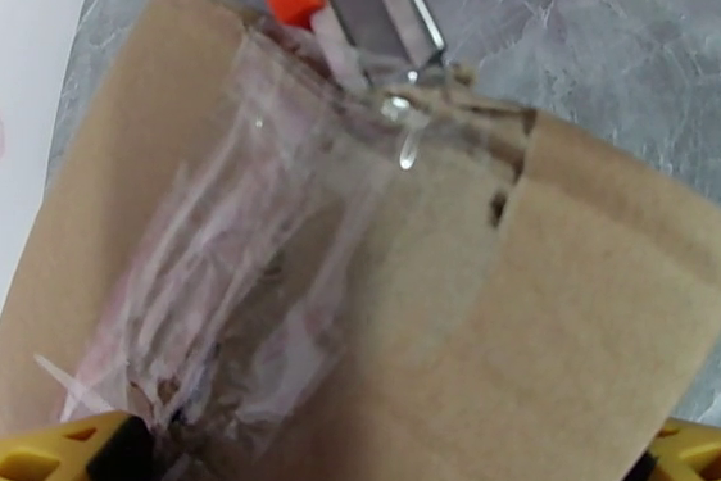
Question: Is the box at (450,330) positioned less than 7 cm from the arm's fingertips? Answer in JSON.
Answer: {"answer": true}

